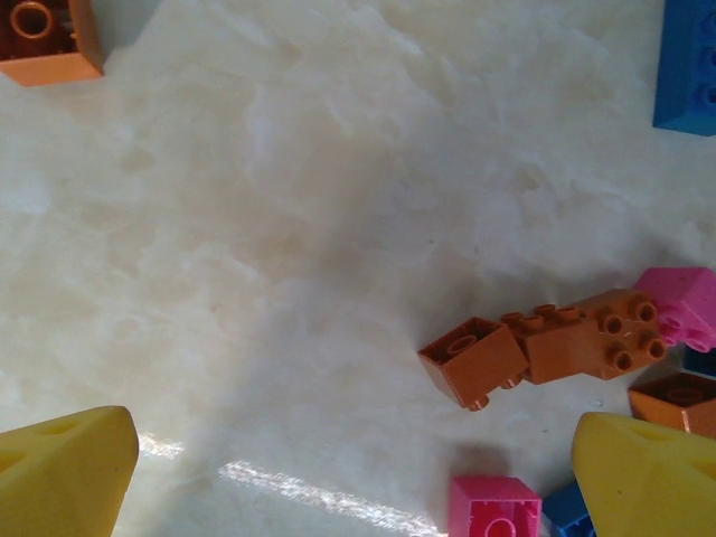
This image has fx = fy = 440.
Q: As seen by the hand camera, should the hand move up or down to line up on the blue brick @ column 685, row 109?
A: up
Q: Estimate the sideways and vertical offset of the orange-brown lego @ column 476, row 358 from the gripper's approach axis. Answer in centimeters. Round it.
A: right by 5 cm, down by 3 cm
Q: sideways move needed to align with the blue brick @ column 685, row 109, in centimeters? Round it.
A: right by 15 cm
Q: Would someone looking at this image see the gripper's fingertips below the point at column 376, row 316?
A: yes
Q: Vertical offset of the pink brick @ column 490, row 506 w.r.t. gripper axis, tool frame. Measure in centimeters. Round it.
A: down by 10 cm
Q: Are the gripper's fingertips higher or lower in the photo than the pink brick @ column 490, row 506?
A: higher
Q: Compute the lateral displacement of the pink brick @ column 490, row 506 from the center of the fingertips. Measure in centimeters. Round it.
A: right by 6 cm
